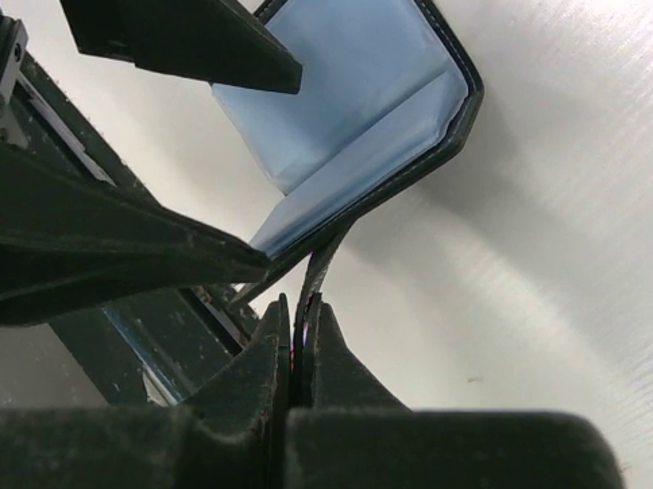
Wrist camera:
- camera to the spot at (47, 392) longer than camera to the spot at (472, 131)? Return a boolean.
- True
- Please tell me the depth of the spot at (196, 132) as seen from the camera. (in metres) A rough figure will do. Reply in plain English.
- The spot at (196, 132) sits about 0.27m away.
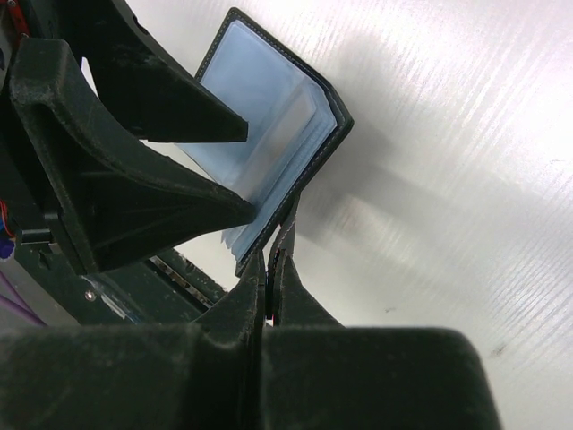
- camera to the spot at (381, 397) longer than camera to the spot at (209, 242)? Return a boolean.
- False
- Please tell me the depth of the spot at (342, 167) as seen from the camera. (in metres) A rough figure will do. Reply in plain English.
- The spot at (342, 167) sits about 0.22m away.
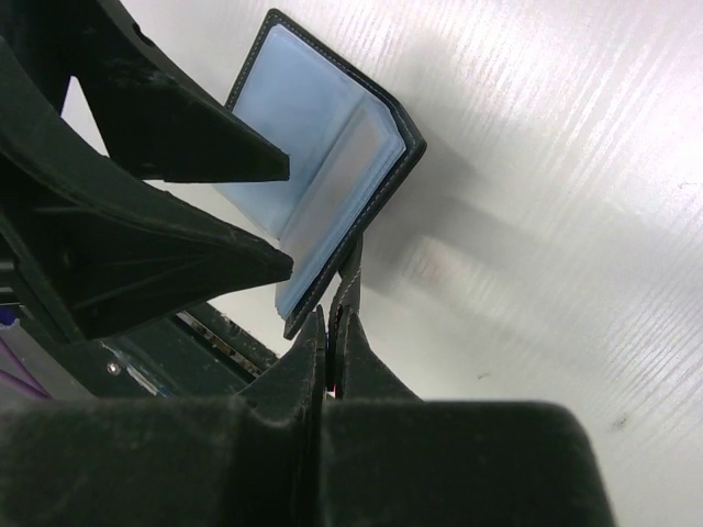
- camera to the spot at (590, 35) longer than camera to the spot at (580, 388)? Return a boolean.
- False
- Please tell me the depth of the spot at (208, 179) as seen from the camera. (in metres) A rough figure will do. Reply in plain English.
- The spot at (208, 179) sits about 0.20m away.
